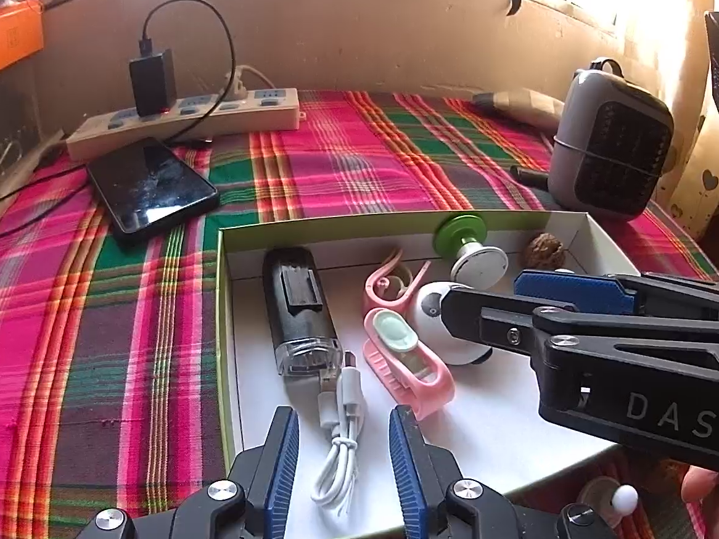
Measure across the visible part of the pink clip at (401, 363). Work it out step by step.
True size ≈ 4.8 cm
Opposite edges: (363, 322), (442, 406)
Apparent size = √((442 - 363)² + (406 - 322)²) = 115 px
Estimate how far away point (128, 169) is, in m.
0.26
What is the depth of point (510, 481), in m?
0.14
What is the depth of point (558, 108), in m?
0.38
